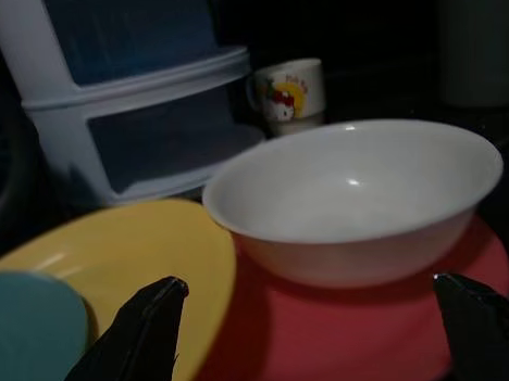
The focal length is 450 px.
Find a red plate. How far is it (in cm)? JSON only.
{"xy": [343, 339], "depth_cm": 20.1}
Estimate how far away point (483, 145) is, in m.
0.237
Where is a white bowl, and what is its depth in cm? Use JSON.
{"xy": [354, 199], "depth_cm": 29.9}
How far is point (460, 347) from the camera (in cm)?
9.7
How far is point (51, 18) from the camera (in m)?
0.342
